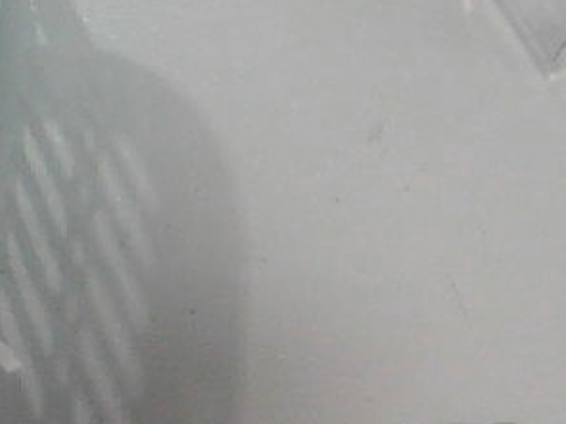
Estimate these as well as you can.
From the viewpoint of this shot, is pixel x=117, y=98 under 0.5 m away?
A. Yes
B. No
A

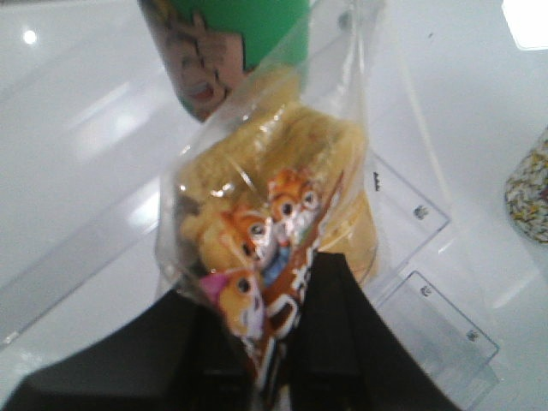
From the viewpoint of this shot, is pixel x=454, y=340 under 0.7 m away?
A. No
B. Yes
B

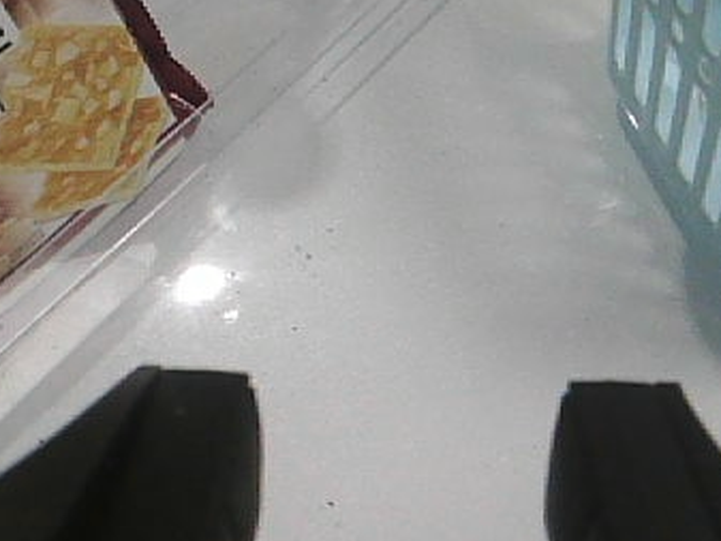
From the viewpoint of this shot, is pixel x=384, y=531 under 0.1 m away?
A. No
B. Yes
A

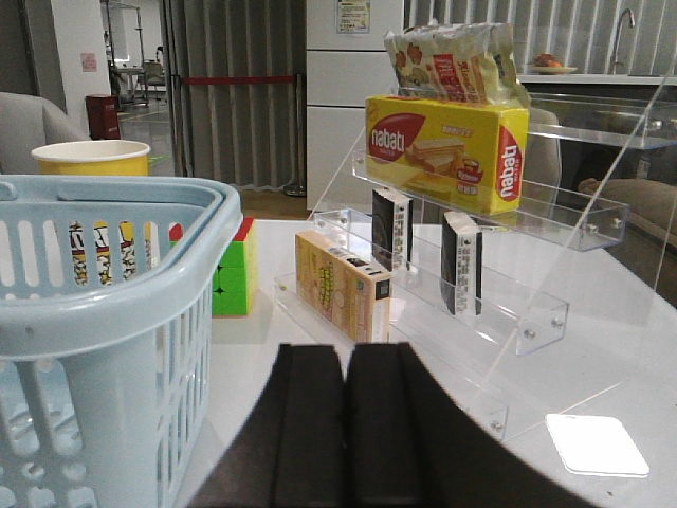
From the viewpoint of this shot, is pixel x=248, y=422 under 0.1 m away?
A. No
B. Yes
B

